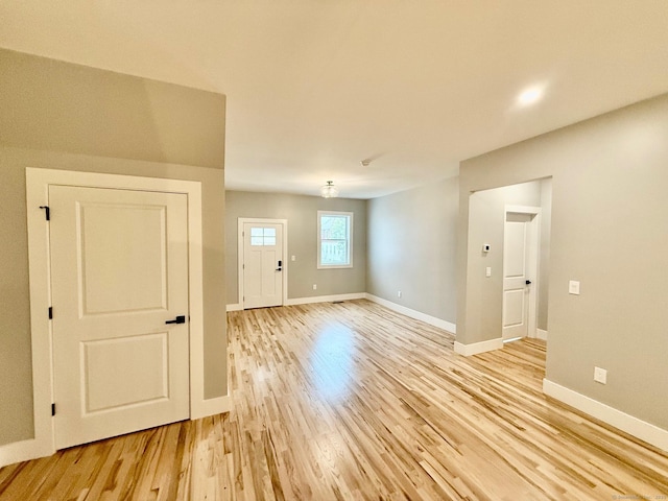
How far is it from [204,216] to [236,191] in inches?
160

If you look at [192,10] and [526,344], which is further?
[526,344]

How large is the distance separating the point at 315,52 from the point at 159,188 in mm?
1582

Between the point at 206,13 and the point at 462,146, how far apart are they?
9.35 feet

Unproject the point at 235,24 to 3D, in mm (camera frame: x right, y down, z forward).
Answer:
(-514, -1178, 1406)

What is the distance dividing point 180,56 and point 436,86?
5.62ft

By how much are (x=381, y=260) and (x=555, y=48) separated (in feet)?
17.8

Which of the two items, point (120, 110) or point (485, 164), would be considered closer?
point (120, 110)

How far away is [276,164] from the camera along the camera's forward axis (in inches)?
156

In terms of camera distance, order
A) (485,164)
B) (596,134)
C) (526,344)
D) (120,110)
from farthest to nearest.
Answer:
(526,344), (485,164), (596,134), (120,110)

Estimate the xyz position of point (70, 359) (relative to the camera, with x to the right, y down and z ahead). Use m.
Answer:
(-1.97, 0.82, 2.02)

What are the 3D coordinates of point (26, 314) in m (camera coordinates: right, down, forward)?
(-2.16, 0.45, 1.89)

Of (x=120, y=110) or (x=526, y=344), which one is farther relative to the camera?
(x=526, y=344)

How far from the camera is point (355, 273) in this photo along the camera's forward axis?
7.39 metres

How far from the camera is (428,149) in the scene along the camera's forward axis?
3320 mm

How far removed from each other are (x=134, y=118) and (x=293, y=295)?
5.24 meters

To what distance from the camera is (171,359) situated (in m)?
2.29

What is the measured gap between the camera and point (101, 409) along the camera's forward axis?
210cm

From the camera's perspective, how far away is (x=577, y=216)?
8.37 feet

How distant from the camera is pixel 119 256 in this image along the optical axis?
2.12 meters

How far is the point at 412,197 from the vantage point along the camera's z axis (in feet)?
18.8

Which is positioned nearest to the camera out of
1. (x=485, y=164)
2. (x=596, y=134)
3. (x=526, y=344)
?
(x=596, y=134)

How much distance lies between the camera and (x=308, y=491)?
5.49 feet
